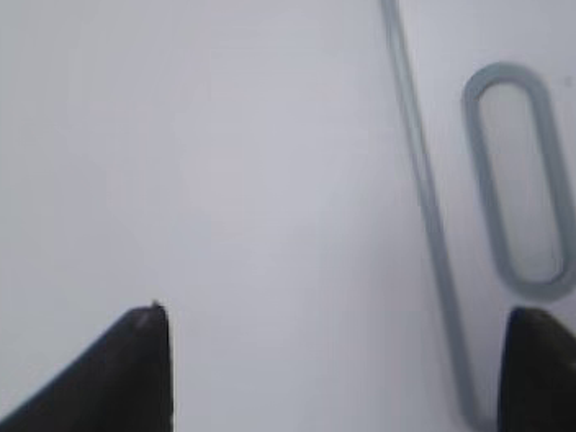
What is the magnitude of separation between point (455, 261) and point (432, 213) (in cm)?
2.4

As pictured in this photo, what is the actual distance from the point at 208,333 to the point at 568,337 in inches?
11.37

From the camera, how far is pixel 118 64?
1.278 feet

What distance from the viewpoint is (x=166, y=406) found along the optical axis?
0.12 m

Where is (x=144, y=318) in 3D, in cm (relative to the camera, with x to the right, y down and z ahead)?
(-2.0, 1.4, 11.3)

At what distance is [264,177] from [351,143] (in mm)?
44

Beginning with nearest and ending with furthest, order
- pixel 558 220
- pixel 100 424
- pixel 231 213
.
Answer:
pixel 100 424, pixel 558 220, pixel 231 213

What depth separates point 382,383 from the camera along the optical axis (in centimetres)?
37.4

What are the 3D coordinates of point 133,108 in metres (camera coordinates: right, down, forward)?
(-0.075, -0.052, 0.389)

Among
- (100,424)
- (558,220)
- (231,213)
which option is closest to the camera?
(100,424)

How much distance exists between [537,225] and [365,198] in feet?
0.26

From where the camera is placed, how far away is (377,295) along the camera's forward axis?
1.226ft

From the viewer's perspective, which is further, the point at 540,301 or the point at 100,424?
the point at 540,301

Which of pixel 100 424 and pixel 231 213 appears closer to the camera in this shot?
pixel 100 424

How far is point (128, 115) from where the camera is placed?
389 millimetres

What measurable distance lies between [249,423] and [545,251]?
157mm

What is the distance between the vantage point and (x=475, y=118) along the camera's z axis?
0.36m

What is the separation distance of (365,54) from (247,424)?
181 millimetres

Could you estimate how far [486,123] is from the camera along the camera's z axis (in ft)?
1.20

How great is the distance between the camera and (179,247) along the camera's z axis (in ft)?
1.27

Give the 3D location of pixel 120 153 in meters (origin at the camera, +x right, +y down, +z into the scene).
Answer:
(-0.081, -0.031, 0.390)

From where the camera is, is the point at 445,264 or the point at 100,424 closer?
the point at 100,424

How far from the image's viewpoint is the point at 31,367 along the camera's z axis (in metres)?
0.40
